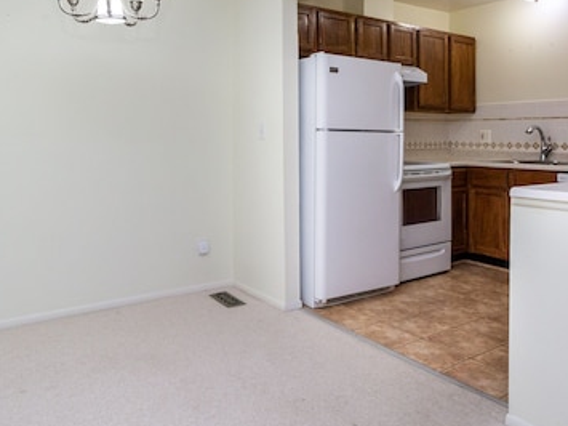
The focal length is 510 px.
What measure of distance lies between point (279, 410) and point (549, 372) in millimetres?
1056

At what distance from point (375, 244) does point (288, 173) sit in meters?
0.83

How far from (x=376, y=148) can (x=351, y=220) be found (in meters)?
0.55

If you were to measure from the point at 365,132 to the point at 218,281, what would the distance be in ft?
5.14

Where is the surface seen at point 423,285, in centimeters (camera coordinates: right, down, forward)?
(106, 55, 411)

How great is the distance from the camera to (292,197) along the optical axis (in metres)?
3.47

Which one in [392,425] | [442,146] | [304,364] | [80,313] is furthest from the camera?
[442,146]

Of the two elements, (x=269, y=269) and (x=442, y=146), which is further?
(x=442, y=146)

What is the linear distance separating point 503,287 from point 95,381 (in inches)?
119

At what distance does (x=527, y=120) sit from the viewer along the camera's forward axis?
490 cm

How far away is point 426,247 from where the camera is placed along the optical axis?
430cm

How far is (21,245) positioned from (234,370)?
1.55 metres

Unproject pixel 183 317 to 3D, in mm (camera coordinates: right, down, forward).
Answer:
(-647, 657, 3309)

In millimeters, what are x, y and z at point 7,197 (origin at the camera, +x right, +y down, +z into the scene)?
(-1668, -94, 2995)

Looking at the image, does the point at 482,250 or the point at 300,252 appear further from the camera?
the point at 482,250

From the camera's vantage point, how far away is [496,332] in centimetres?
316

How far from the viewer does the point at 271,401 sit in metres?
2.33

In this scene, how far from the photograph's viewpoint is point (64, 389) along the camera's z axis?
2377 millimetres

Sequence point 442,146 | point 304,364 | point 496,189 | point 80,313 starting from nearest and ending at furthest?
point 304,364 < point 80,313 < point 496,189 < point 442,146

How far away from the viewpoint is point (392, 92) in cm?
368

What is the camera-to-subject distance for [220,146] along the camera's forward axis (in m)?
3.83

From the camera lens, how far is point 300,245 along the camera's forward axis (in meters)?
3.57
